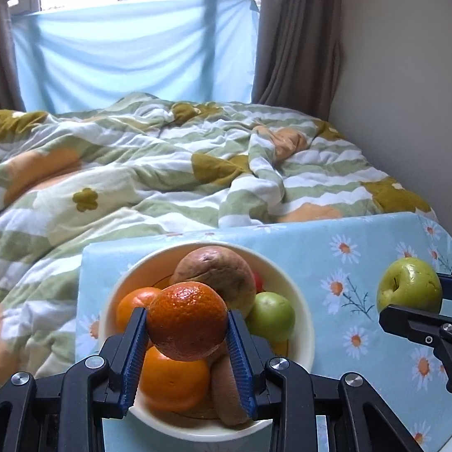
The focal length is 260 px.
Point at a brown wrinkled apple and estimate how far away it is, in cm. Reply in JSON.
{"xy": [214, 274], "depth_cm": 19.1}
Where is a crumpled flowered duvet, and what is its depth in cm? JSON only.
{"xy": [106, 183], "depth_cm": 62.6}
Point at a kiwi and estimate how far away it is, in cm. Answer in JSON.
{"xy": [226, 389], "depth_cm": 17.3}
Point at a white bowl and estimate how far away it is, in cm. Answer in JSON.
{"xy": [304, 323], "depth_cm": 22.3}
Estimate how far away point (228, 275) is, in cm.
19.4
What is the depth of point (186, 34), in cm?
99.4
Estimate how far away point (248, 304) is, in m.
0.201
